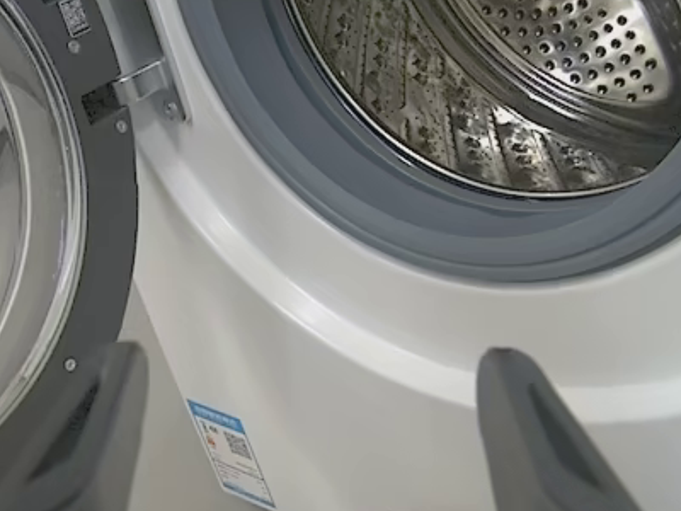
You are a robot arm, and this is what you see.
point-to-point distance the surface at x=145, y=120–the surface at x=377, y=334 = 20.5 cm
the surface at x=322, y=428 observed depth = 60.2 cm
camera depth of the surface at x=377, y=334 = 53.3 cm
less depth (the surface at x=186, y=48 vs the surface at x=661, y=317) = the surface at x=661, y=317
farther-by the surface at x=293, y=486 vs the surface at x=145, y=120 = 13.3 cm
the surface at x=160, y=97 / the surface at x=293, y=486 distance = 32.9 cm
